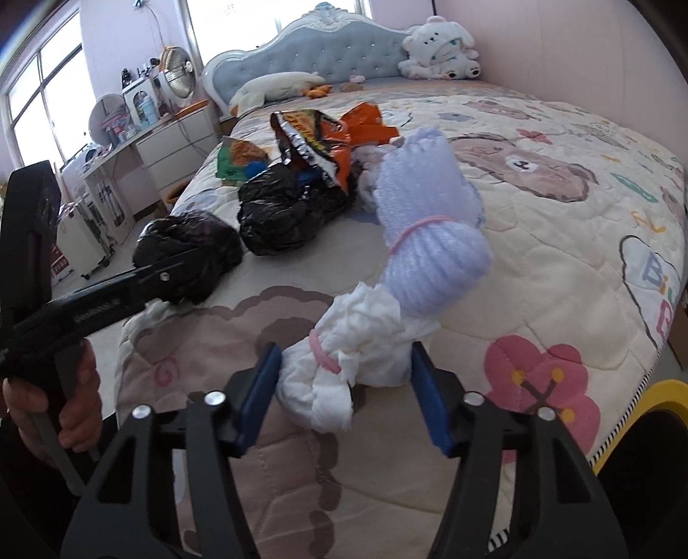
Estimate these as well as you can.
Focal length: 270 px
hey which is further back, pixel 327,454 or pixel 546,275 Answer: pixel 546,275
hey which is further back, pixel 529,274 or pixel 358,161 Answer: pixel 358,161
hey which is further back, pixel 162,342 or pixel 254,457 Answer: pixel 162,342
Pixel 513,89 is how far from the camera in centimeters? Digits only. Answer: 121.2
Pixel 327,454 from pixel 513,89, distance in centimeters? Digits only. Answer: 216.2
